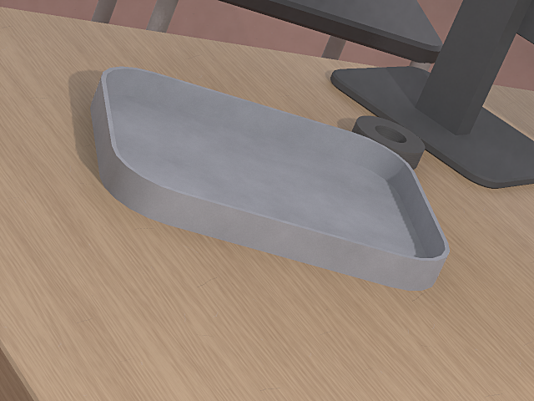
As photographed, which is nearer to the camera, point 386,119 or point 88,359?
point 88,359

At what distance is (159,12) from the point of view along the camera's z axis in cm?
261.1

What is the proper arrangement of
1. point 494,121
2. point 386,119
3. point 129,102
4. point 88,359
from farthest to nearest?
point 494,121, point 386,119, point 129,102, point 88,359

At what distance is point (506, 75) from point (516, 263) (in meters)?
2.732

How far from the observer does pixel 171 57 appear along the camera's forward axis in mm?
1785

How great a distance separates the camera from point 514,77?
435.6 centimetres

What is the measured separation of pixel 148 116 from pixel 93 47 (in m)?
0.137

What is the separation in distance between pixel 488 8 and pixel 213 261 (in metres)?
0.524

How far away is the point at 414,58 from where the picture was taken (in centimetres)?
269.5

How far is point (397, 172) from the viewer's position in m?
1.692

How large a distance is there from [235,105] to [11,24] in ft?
0.713

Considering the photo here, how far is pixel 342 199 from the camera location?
1626 millimetres

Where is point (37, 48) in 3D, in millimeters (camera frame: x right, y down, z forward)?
(-203, -135, 1678)

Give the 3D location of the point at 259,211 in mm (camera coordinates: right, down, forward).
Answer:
(-6, 9, 1537)

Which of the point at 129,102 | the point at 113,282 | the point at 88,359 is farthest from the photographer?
the point at 129,102

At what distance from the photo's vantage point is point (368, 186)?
5.493ft

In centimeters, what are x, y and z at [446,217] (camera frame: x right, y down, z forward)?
(16.0, 1.5, 168.8)

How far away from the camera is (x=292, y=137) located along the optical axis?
1695mm

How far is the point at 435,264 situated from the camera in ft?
4.984

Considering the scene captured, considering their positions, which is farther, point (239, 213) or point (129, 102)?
point (129, 102)

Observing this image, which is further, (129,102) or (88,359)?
(129,102)

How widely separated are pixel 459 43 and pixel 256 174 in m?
0.341

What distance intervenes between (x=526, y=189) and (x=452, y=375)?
1.500ft
